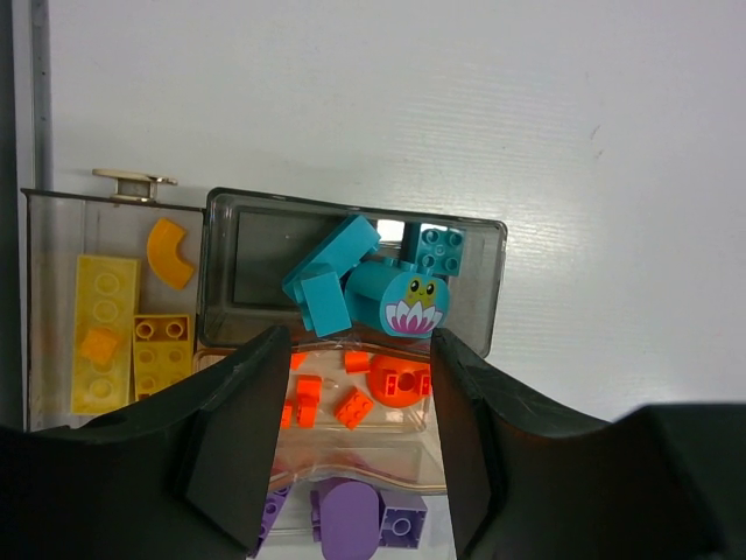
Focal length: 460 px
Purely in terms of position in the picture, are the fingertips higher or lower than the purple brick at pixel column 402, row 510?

higher

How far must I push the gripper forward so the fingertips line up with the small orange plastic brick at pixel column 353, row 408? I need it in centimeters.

approximately 4.7 cm

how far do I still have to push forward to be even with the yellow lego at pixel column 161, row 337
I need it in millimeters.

approximately 62 mm

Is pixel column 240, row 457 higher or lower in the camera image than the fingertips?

lower

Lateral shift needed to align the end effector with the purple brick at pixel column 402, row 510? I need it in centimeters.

2.4 cm right

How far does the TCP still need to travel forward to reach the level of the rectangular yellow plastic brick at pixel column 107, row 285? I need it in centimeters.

approximately 8.4 cm

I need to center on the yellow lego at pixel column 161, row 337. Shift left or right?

left

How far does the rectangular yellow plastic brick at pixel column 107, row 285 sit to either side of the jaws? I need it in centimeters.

14.9 cm left

